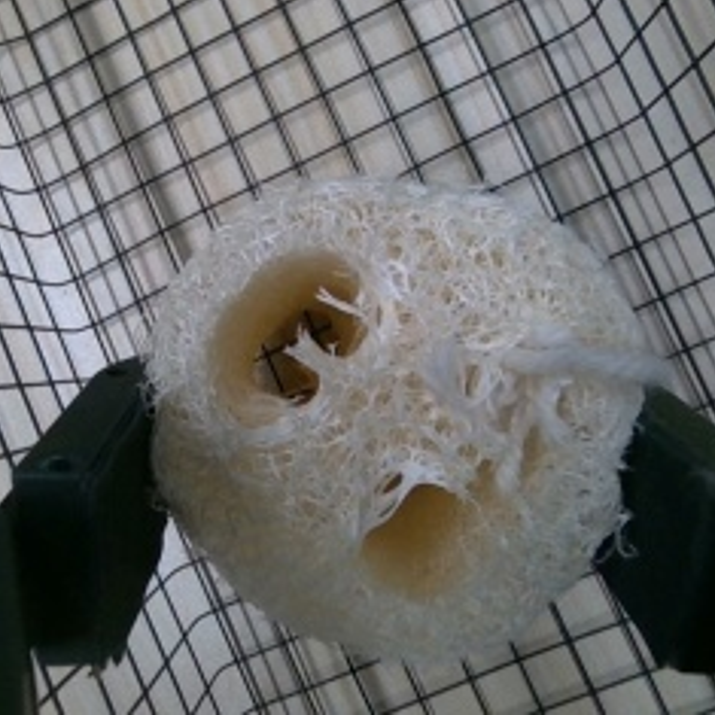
Measured from the camera, the loofah is three inches away.
